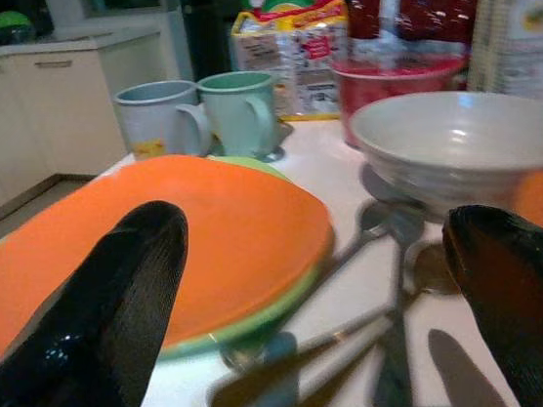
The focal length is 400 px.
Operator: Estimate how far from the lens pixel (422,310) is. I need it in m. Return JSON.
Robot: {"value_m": 0.214}
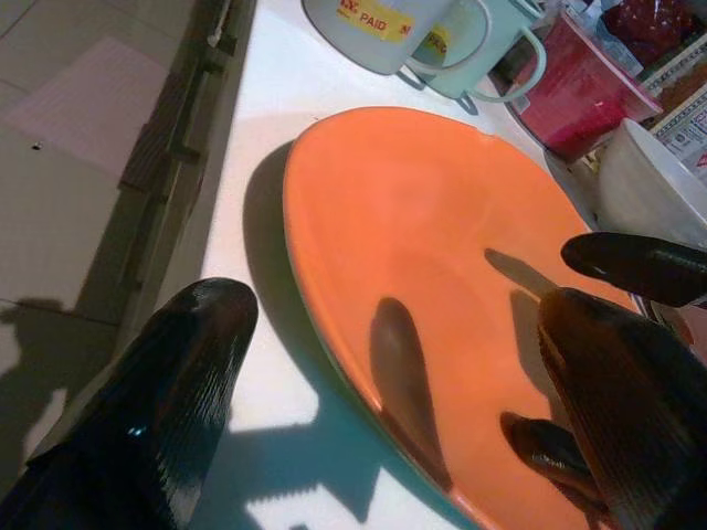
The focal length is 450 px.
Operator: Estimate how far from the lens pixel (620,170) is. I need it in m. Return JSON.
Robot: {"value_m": 0.363}
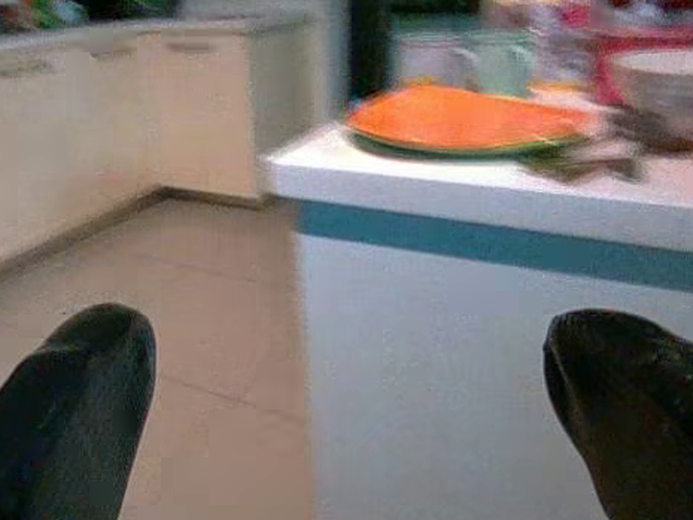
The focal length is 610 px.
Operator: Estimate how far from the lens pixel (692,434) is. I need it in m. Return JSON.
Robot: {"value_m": 0.068}
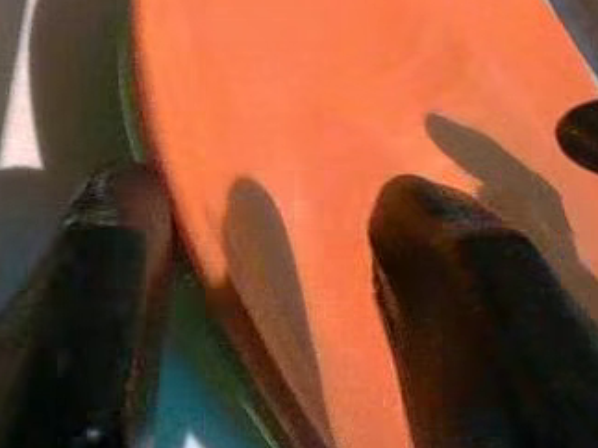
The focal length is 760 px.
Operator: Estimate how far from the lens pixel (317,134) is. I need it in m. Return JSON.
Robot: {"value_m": 0.182}
